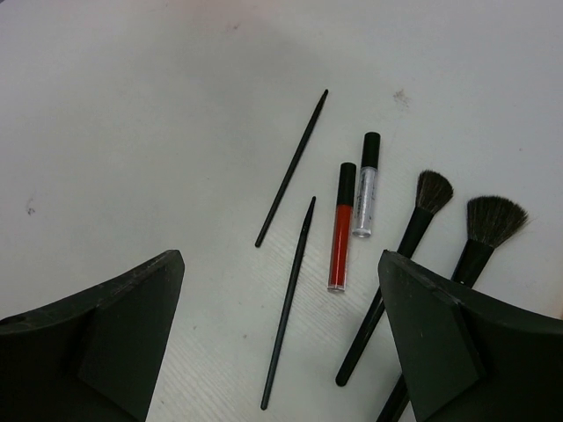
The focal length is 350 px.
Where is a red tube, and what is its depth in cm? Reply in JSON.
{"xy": [340, 230], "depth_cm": 26.4}
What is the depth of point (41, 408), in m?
0.07
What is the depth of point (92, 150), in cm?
33.2
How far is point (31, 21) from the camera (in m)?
0.41
